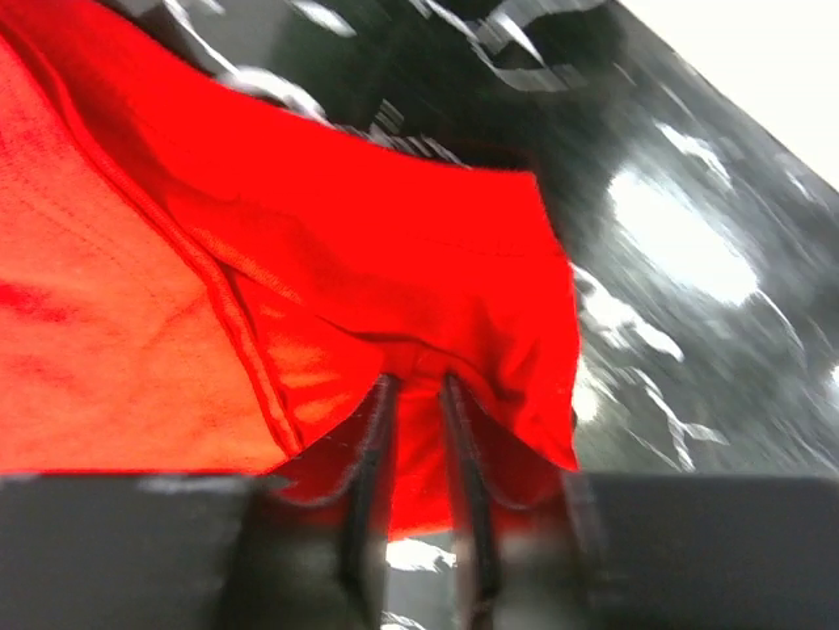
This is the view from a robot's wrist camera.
How far left or right should I steer the arm to line up with the red cloth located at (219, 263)?
Answer: left by 5.5 centimeters
